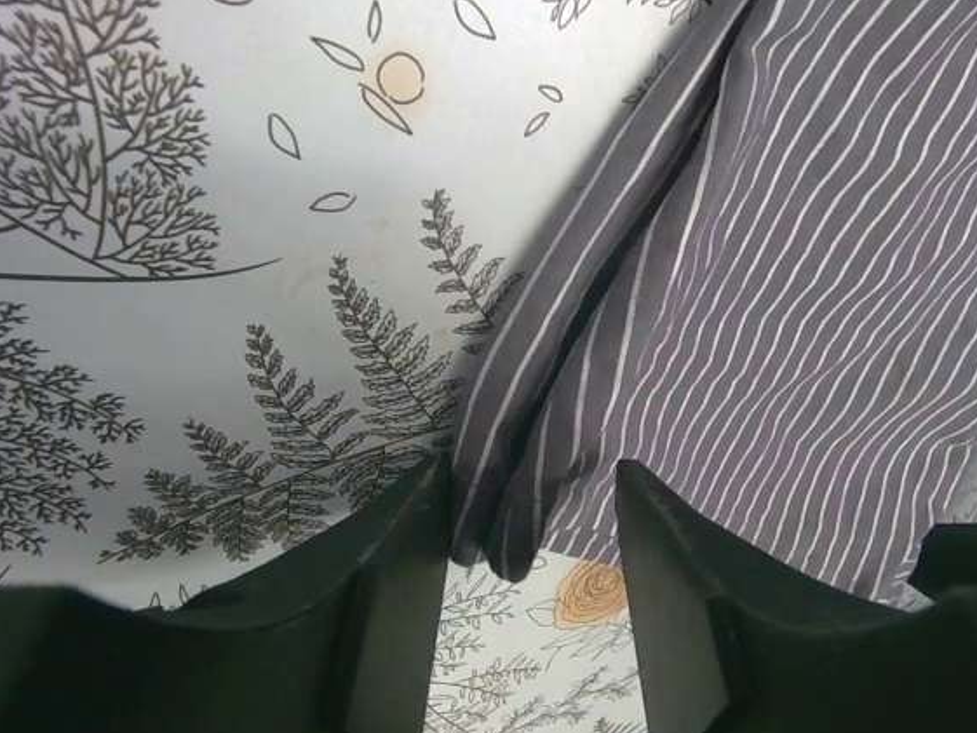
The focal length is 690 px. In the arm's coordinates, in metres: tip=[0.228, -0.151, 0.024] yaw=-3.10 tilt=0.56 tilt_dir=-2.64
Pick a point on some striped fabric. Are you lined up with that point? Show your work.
Striped fabric: at (836, 242)
Where the gripper would land: (532, 471)
Gap right in the image ≈ 0.077 m
Gap up in the image ≈ 0.039 m
Image right, in the arm's axes = (cos(yaw), sin(yaw)) = (cos(-3.10), sin(-3.10)) = (-0.999, -0.042)
Image up, in the arm's axes = (-sin(yaw), cos(yaw)) = (0.042, -0.999)
Move = gap right × image right + gap up × image up = 0.077 × (-0.999, -0.042) + 0.039 × (0.042, -0.999) = (-0.075, -0.042) m
Goal = tip + move = (0.228, -0.151) + (-0.075, -0.042) = (0.153, -0.193) m
Distance to move = √((-0.075)² + (-0.042)²) = 0.086 m
Lined up (within 0.02 m)? 0.086 ≥ 0.02, so no
